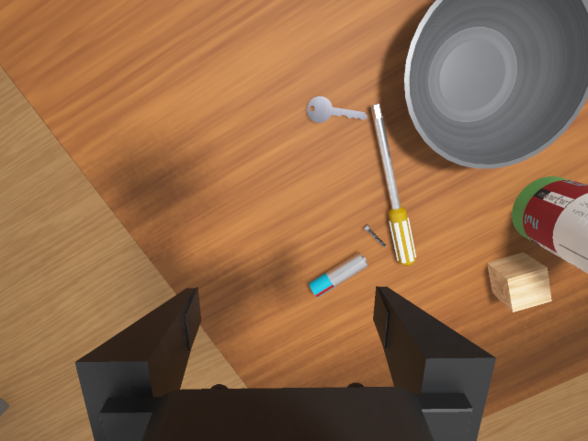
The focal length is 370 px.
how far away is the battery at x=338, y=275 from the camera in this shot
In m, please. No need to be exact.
From the viewpoint of this photo, the battery at x=338, y=275 is 0.30 metres away.

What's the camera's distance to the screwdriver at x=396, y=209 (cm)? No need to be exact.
The screwdriver at x=396, y=209 sits 29 centimetres from the camera.

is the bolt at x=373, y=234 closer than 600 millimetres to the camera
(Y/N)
Y

